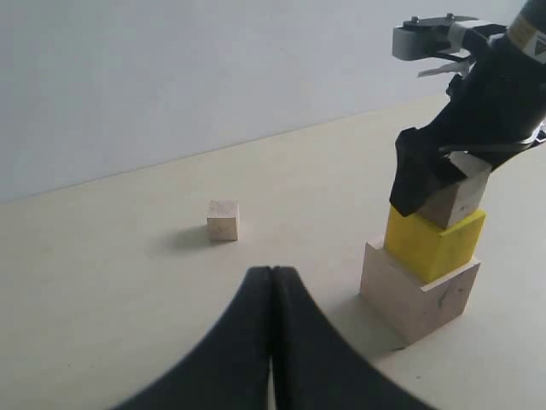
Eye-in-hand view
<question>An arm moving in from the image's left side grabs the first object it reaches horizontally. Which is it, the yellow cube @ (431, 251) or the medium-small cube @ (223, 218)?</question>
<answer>the medium-small cube</answer>
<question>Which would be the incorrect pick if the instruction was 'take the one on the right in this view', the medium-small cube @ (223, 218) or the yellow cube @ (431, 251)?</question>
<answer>the medium-small cube</answer>
